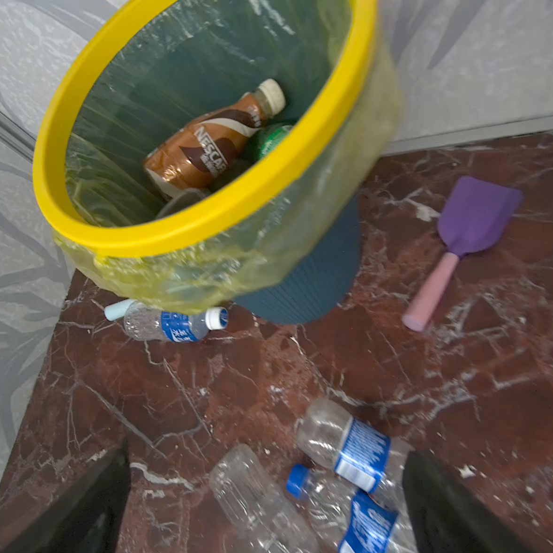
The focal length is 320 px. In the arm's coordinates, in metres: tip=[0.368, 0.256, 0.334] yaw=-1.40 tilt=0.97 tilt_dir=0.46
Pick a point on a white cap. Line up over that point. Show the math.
White cap: at (269, 86)
Going straight down, the gripper lands at: (363, 451)
Offset right in the picture ≈ -0.034 m
Offset up in the picture ≈ 0.333 m
Picture right, in the arm's axes = (cos(yaw), sin(yaw)) = (cos(-1.40), sin(-1.40)) = (0.170, -0.985)
Picture up, in the arm's axes = (-sin(yaw), cos(yaw)) = (0.985, 0.170)
Move = offset right * picture right + offset up * picture up = -0.034 * (0.170, -0.985) + 0.333 * (0.985, 0.170) = (0.322, 0.090) m
Goal = tip + move = (0.368, 0.256) + (0.322, 0.090) = (0.690, 0.346) m
Length of the move = sqrt(0.322^2 + 0.090^2) = 0.334 m
Already lined up (within 0.02 m)? 0.334 >= 0.02, so no
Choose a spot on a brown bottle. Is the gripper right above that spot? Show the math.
Brown bottle: at (194, 157)
Going straight down, the gripper lands at: (363, 451)
Offset right in the picture ≈ -0.114 m
Offset up in the picture ≈ 0.257 m
Picture right, in the arm's axes = (cos(yaw), sin(yaw)) = (cos(-1.40), sin(-1.40)) = (0.170, -0.985)
Picture up, in the arm's axes = (-sin(yaw), cos(yaw)) = (0.985, 0.170)
Move = offset right * picture right + offset up * picture up = -0.114 * (0.170, -0.985) + 0.257 * (0.985, 0.170) = (0.234, 0.156) m
Goal = tip + move = (0.368, 0.256) + (0.234, 0.156) = (0.602, 0.412) m
Length of the move = sqrt(0.234^2 + 0.156^2) = 0.281 m
Lined up (within 0.02 m)? 0.281 >= 0.02, so no
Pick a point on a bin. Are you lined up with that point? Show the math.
Bin: at (172, 59)
Going straight down, the gripper lands at: (363, 451)
Offset right in the picture ≈ -0.118 m
Offset up in the picture ≈ 0.341 m
Picture right, in the arm's axes = (cos(yaw), sin(yaw)) = (cos(-1.40), sin(-1.40)) = (0.170, -0.985)
Picture up, in the arm's axes = (-sin(yaw), cos(yaw)) = (0.985, 0.170)
Move = offset right * picture right + offset up * picture up = -0.118 * (0.170, -0.985) + 0.341 * (0.985, 0.170) = (0.316, 0.174) m
Goal = tip + move = (0.368, 0.256) + (0.316, 0.174) = (0.684, 0.430) m
Length of the move = sqrt(0.316^2 + 0.174^2) = 0.361 m
Lined up (within 0.02 m)? 0.361 >= 0.02, so no
